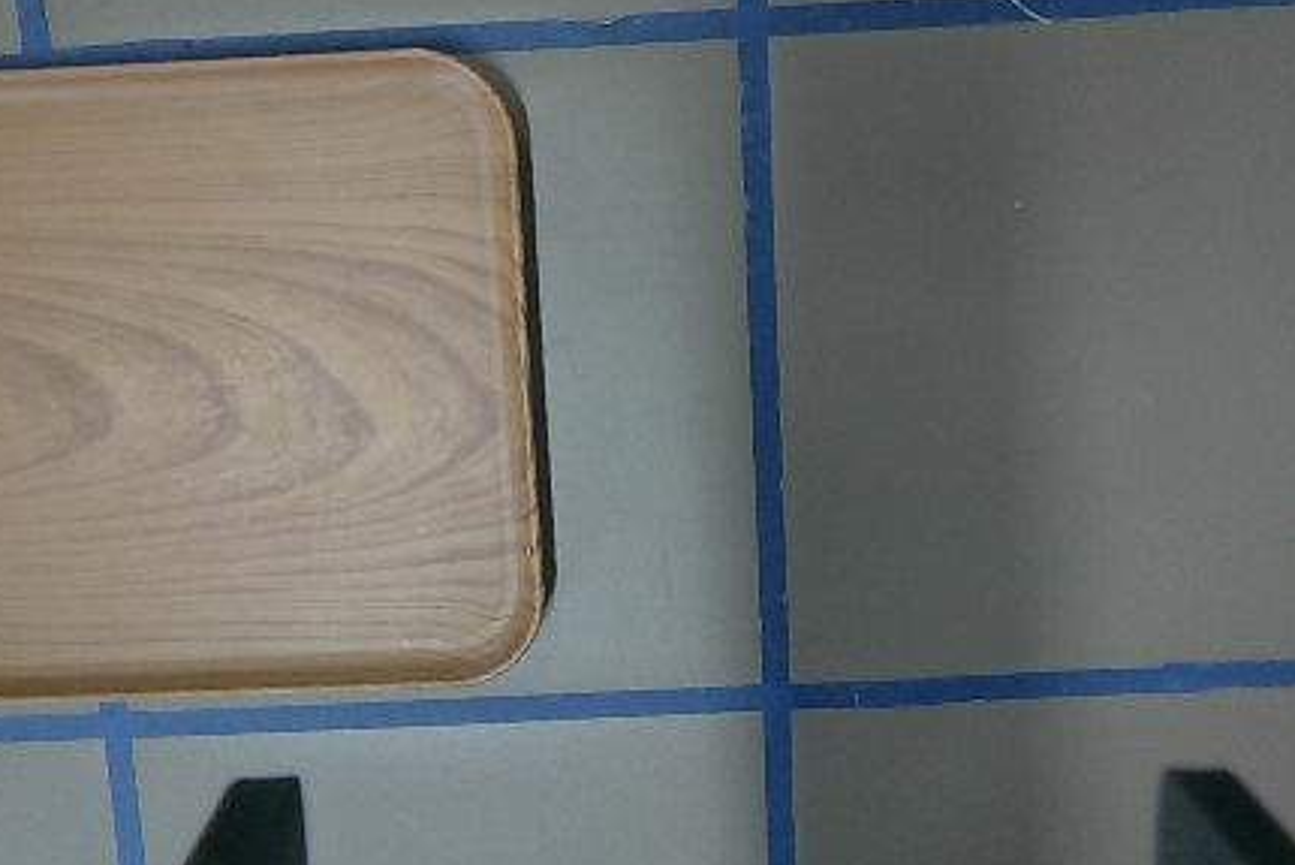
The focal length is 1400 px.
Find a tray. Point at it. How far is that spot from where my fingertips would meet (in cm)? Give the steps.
Where the fingertips would meet: at (721, 808), depth ≈ 16.0 cm
Tray: at (112, 378), depth ≈ 49.2 cm
Ahead = object depth - fingertip depth = 49.2 - 16.0 = 33.2 cm
Right of the fingertips ≈ -18.9 cm
Down from the fingertips ≈ -3.2 cm
Straight-line distance = sqrt(ahead^2 + right^2 + down^2) = sqrt(33.2^2 + (-18.9)^2 + (-3.2)^2) = 38.3 cm
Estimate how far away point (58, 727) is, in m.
0.516
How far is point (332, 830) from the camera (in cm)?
52.0
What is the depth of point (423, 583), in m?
0.503
